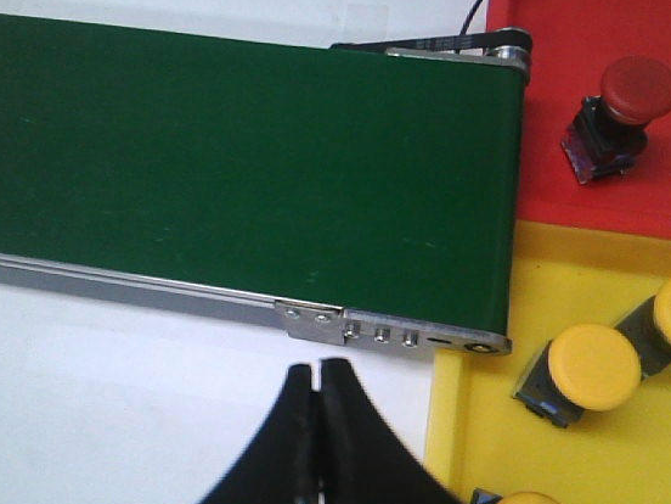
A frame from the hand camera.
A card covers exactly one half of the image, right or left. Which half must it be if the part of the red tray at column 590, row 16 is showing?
left
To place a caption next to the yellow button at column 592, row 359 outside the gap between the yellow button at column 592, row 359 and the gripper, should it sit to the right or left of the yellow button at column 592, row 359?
right
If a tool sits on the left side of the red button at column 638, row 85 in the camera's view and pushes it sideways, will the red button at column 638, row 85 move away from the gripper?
yes
